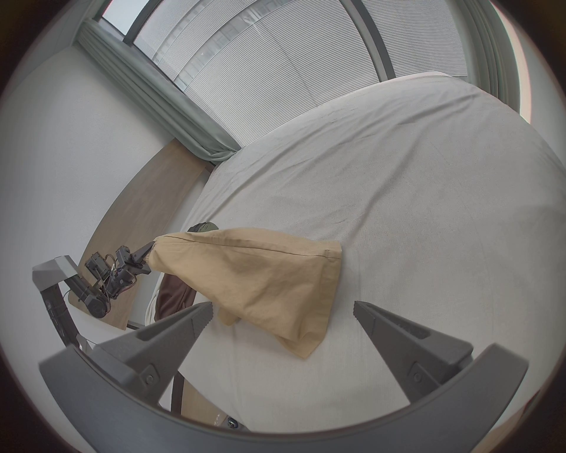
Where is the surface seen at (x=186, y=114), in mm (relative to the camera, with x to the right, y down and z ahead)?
(-755, -877, 906)

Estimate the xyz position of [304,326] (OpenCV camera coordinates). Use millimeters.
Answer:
(35, 157, 213)

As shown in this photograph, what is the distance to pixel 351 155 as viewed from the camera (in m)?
0.402

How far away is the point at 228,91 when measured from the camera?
915 millimetres

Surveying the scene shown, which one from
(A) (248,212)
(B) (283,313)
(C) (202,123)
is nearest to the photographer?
(B) (283,313)

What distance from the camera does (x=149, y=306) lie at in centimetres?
61.2

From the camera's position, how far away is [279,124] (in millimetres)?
1126

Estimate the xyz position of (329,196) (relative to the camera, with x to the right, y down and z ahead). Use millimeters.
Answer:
(116, -74, 367)

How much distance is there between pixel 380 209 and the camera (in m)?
0.271

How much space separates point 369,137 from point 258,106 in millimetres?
1018

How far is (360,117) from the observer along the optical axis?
1.628 feet

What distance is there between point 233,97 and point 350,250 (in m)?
1.370

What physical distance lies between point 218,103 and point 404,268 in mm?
1523

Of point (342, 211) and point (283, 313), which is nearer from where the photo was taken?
point (283, 313)

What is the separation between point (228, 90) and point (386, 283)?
147.2 cm

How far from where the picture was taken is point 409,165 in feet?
0.899

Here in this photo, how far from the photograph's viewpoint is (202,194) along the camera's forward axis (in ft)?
3.520

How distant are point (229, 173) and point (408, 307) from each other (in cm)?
105.9

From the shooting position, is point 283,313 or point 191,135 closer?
point 283,313

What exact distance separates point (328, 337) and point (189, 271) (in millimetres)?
268

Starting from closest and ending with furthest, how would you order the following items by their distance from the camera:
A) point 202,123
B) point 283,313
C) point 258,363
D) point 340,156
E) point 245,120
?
point 283,313, point 258,363, point 340,156, point 202,123, point 245,120

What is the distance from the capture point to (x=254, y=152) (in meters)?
0.930

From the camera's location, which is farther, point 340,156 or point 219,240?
point 340,156
